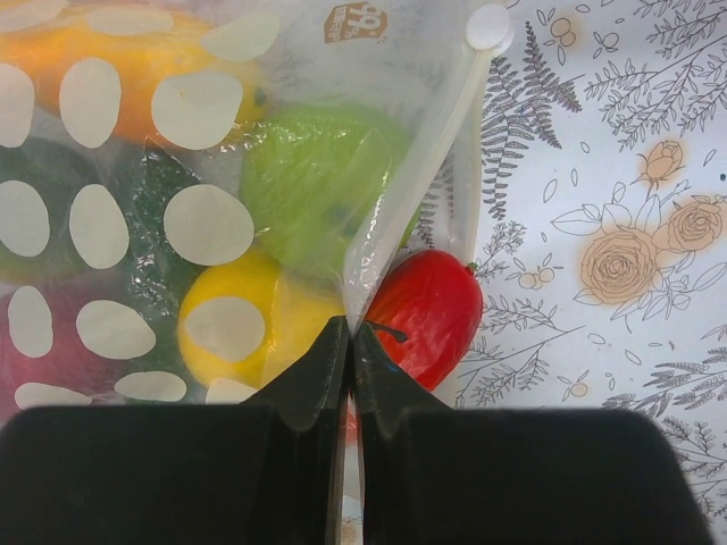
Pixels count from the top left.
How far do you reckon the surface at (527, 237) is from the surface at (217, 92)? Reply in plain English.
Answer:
Straight-line distance, the surface at (527, 237) to the surface at (217, 92): 16.9 centimeters.
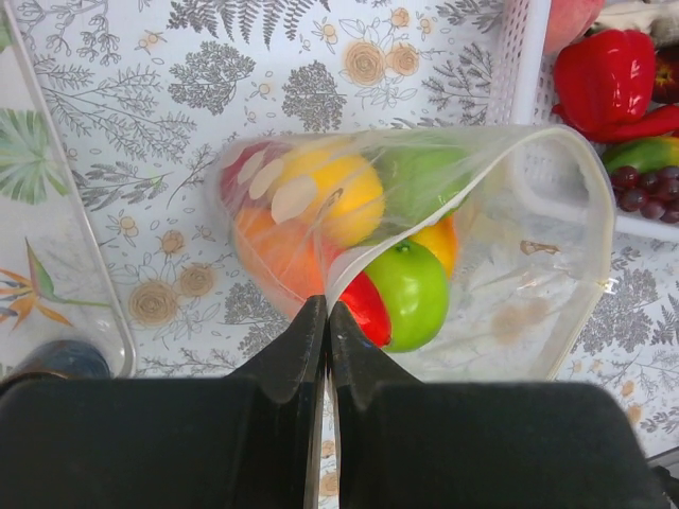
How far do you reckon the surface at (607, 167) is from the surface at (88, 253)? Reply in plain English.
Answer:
Straight-line distance, the surface at (607, 167) to the surface at (88, 253): 49.7 centimeters.
